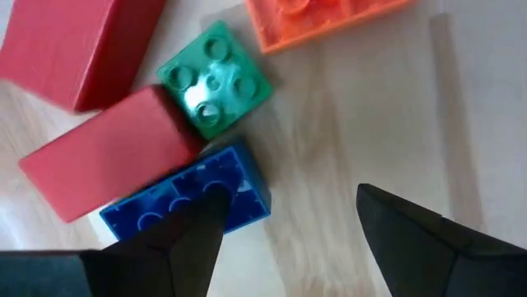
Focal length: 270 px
lateral and vertical end effector move to the small green square studded brick at (x=216, y=78)	2.8 cm to the left and 4.7 cm up
delta to the small blue studded plastic brick at (x=234, y=172) (gripper frame)	2.2 cm to the left, 1.3 cm up and 0.4 cm back
the red rectangular plastic brick at (x=103, y=164) horizontal side vs hand	left
Image up/down needed from the gripper axis for the red rectangular plastic brick at (x=103, y=164)	up
